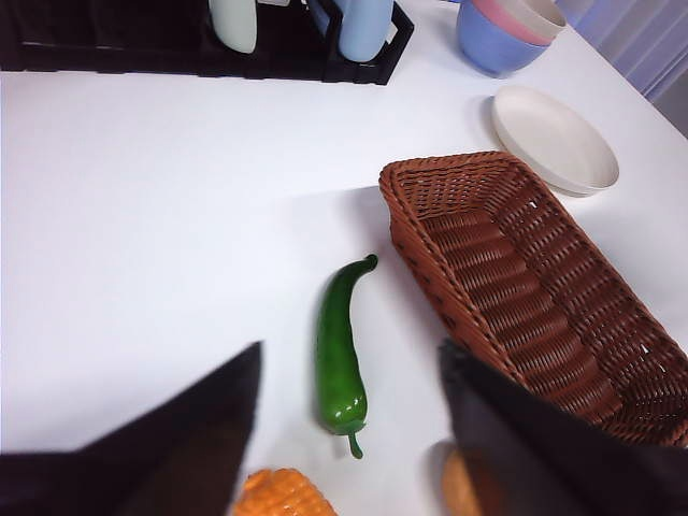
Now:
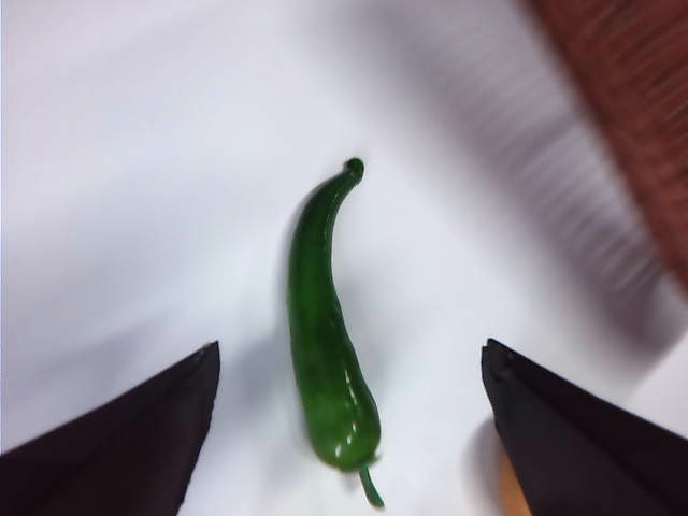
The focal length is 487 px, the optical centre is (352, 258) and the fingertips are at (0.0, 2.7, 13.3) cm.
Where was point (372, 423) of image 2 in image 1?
[363, 399]
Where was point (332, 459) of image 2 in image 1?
[332, 420]
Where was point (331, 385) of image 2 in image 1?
[343, 368]
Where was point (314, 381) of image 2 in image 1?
[331, 366]
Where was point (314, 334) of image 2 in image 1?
[335, 338]
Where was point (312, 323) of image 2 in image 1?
[335, 331]
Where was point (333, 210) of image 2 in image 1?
[356, 278]
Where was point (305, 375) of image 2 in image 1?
[325, 363]
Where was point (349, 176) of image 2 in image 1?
[368, 263]
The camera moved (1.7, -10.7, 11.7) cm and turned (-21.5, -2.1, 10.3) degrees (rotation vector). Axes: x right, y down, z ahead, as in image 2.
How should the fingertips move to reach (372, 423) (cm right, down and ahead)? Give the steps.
Match in image 1: (363, 399)
Lens distortion: small
Without the rotation = (363, 399) rotated by (21.5, 2.1, -10.3) degrees = (388, 208)
Shift in y = 208 - 423 = -215 px
Pixels from centre = 208 - 258 = -50 px
Depth = (focal length · move down - pixels from centre · move ahead) / shift = (487 · (-10.7) - (-50) · 11.7) / (-215) = (-5210.9 - (-585)) / (-215) = -4625.9 / (-215) = 21.5 cm
Right of the camera = (x - centre x) · depth / focal length = (372 - 352) · 21.5 / 487 = 0.9 cm
Down from the camera = (y - centre y) · depth / focal length = (423 - 258) · 21.5 / 487 = 7.3 cm
From the fingertips = (right, down, depth) - fingertips = (0.9, 7.3, 21.5) - (0.0, 2.7, 13.3) = (0.9, 4.6, 8.2) cm
Would closing now pinch that exact spot? no
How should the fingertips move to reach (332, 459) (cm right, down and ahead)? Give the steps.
Match in image 1: (332, 420)
Lens distortion: small
Without the rotation = (332, 420) rotated by (21.5, 2.1, -10.3) degrees = (362, 232)
Shift in y = 232 - 459 = -227 px
Pixels from centre = 232 - 258 = -26 px
Depth = (focal length · move down - pixels from centre · move ahead) / shift = (487 · (-10.7) - (-26) · 11.7) / (-227) = (-5210.9 - (-304.2)) / (-227) = -4906.7 / (-227) = 21.6 cm
Right of the camera = (x - centre x) · depth / focal length = (332 - 352) · 21.6 / 487 = -0.9 cm
Down from the camera = (y - centre y) · depth / focal length = (459 - 258) · 21.6 / 487 = 8.9 cm
From the fingertips = (right, down, depth) - fingertips = (-0.9, 8.9, 21.6) - (0.0, 2.7, 13.3) = (-0.9, 6.2, 8.3) cm
Would closing now pinch that exact spot? no
